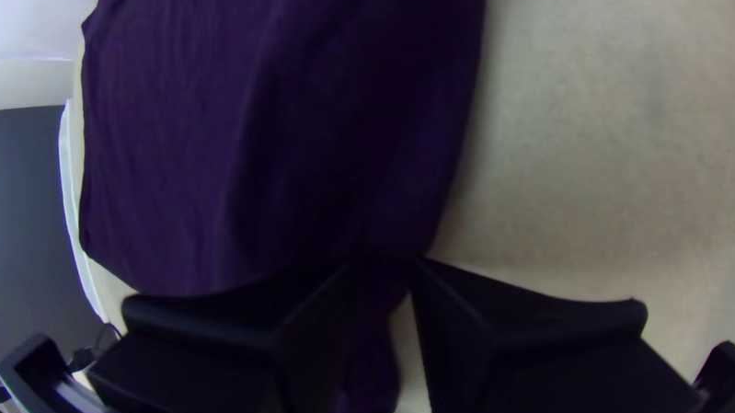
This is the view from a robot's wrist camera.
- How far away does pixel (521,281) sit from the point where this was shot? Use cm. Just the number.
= 11
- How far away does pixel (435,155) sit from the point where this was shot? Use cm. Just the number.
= 10
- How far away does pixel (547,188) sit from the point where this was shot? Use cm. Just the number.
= 10
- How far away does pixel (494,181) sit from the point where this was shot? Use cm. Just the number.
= 10
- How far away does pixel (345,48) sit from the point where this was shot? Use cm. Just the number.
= 10
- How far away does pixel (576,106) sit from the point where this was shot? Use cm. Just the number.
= 8
